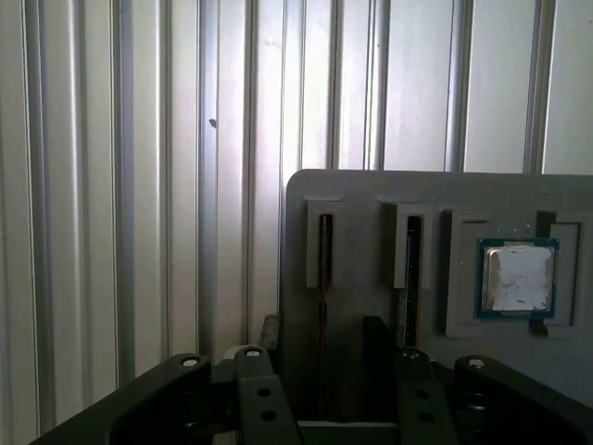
what depth is the square chip at [516, 278] at
Answer in meters. Return JSON.

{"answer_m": 0.161}

Work out how far the ribbed tabletop at [111, 185] is from the camera's viewpoint. Answer in meters. Return JSON.

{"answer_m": 0.173}

How far away does the grey holder at [372, 191] sit from the point where this was shot in meters? Return JSON.

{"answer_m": 0.168}

Give me the depth of the ram at [324, 255]. Answer in meters. Return JSON.

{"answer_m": 0.150}

